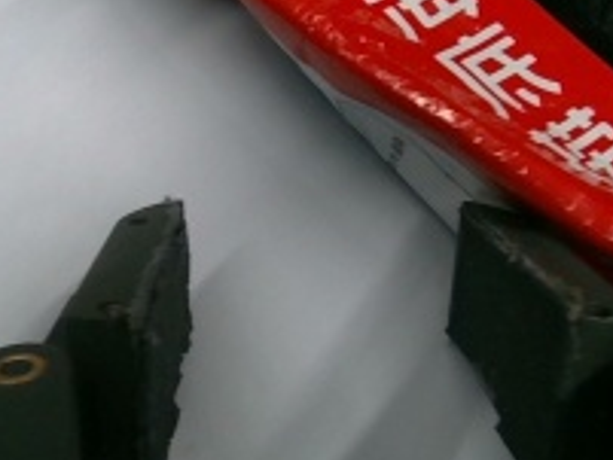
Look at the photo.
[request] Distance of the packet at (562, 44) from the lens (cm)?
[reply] 9.3
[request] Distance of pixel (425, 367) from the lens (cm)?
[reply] 11.3
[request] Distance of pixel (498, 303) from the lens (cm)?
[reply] 8.2
